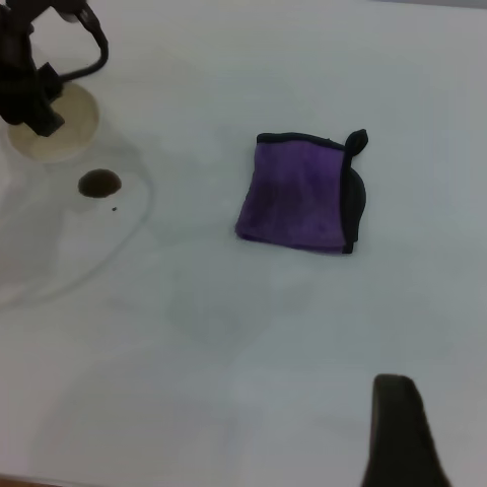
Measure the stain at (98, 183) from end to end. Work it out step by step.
Real size ≈ 4.0 cm
Edges: (78, 183), (121, 183)
Size in pixels = 121 - 78 = 43 px
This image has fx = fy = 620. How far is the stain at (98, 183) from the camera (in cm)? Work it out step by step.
Depth = focal length · real size / size in pixels = 620 · 4.0 / 43 = 57.7 cm
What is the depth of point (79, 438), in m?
0.468
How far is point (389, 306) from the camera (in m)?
0.524
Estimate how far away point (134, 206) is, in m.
0.581
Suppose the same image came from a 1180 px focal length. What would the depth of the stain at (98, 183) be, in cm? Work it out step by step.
Depth = focal length · real size / size in pixels = 1180 · 4.0 / 43 = 109.8 cm
